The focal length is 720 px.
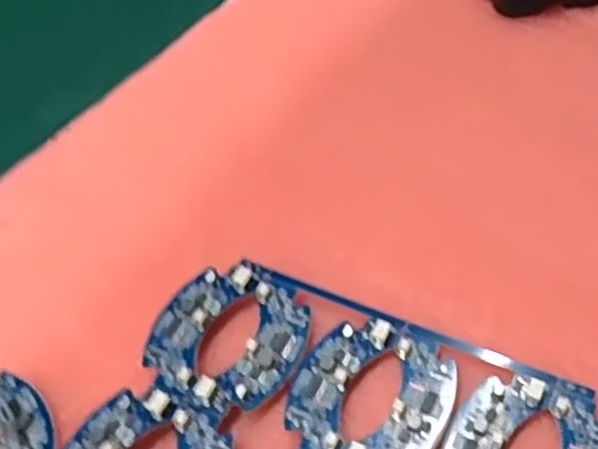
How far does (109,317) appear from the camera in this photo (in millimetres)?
363

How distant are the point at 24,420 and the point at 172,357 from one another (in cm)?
6.7

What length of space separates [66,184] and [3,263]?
5.3 centimetres

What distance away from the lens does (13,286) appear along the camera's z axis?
380mm

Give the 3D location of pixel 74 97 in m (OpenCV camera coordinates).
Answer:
(-0.228, -0.131, 0.833)

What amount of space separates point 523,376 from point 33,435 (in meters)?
0.209

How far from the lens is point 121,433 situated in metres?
0.310

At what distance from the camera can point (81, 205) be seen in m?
0.404

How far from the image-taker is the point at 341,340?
1.033ft

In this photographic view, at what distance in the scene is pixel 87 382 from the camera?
343 mm

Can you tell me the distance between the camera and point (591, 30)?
1.328 ft

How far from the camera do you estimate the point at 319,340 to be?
1.046 feet

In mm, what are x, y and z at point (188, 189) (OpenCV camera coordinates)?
(-55, -17, 401)

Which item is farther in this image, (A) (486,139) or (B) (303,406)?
(A) (486,139)

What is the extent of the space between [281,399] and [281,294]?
0.049 metres

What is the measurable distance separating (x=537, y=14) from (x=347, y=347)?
0.786 feet

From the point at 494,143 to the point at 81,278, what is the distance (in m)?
0.219

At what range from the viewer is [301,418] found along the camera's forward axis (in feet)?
0.984

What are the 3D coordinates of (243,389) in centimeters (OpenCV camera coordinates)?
(-2.1, 6.9, 30.7)

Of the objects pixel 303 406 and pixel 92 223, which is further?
pixel 92 223
